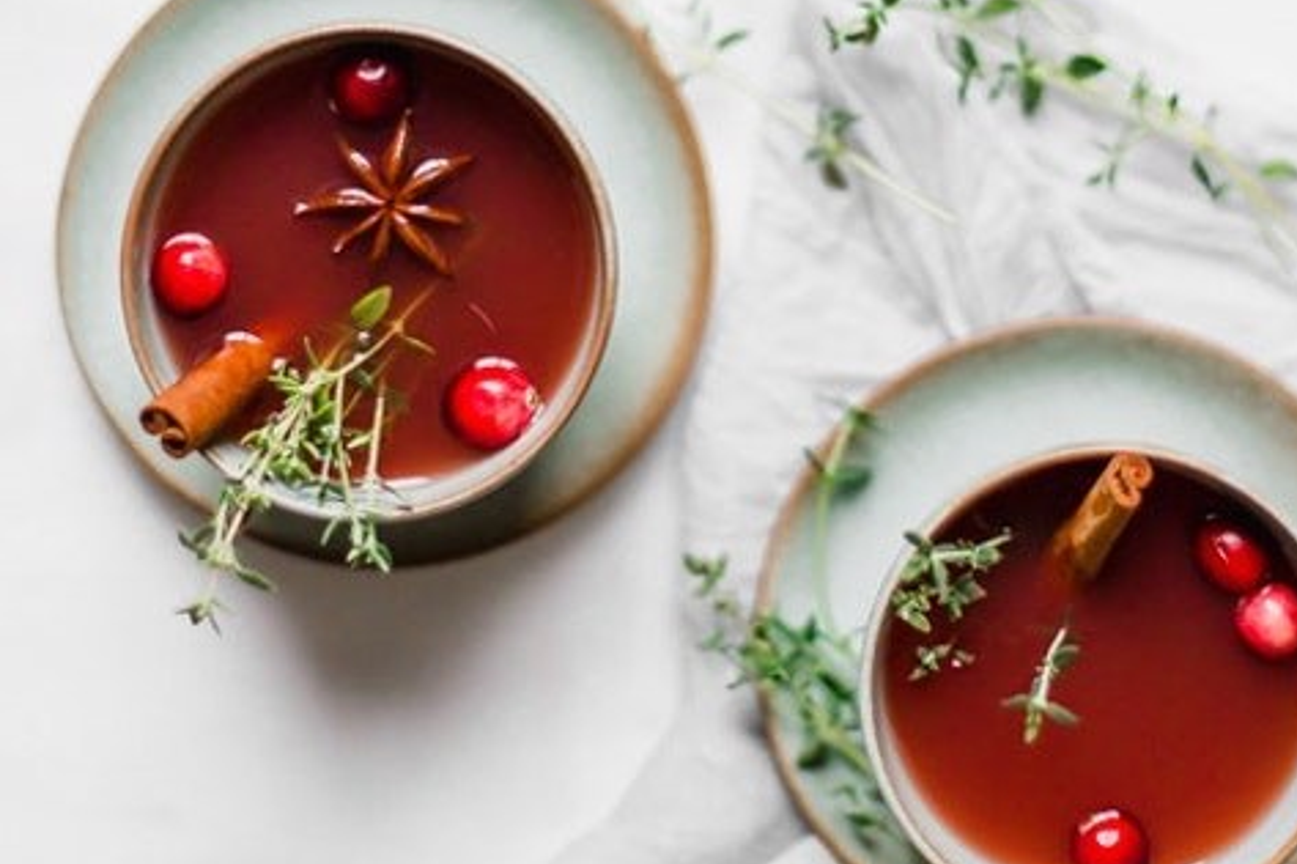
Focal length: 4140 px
What's the grasp width for the star anise pod at pixel (393,201)? Report lengths in meters. Return JSON. -> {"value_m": 0.031}
How far away from the viewer does the thyme sprig at pixel (1015,42) sit? Report lengths in meters. Return JSON. -> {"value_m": 0.814}
